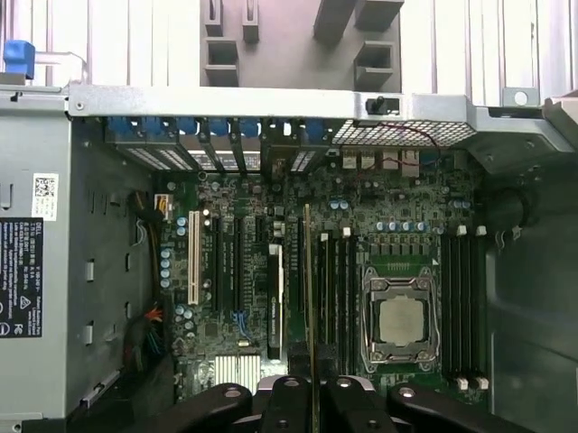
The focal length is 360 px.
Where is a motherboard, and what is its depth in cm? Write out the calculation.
Location: (394, 302)
Opposite edges: (161, 284), (483, 277)
Size in the image = √((483 - 161)² + (284 - 277)²) = 322 px
Physical size ≈ 31.6 cm
Depth = focal length × physical size / size in the image = 360 × 31.6 / 322 = 35.3 cm
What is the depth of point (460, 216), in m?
0.360
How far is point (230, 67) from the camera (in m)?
0.325
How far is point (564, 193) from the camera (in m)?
0.264
